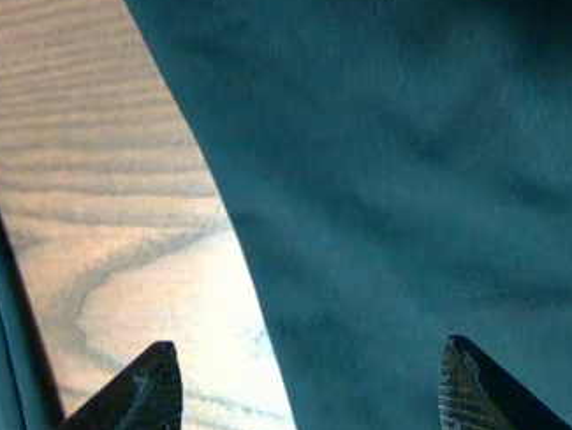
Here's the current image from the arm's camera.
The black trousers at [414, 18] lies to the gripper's right.
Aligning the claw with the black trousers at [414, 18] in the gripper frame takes 2.8 centimeters to the right and 4.6 centimeters up.
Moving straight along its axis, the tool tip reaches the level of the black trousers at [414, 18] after 8.4 centimeters.
